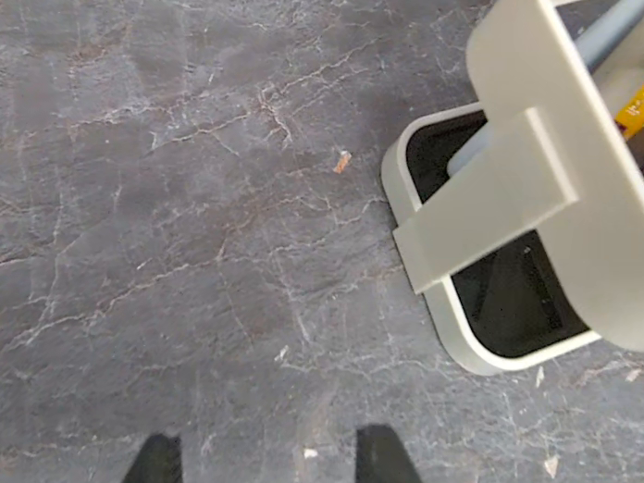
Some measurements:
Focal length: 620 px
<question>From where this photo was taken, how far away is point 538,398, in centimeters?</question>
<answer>22.2 centimeters.</answer>
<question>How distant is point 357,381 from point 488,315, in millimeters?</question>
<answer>45 millimeters.</answer>
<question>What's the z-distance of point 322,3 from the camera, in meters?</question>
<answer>0.241 meters.</answer>
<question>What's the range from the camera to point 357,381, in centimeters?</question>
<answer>21.1 centimeters.</answer>
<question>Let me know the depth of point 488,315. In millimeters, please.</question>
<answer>207 millimeters.</answer>
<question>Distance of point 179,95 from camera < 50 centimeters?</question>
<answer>Yes.</answer>
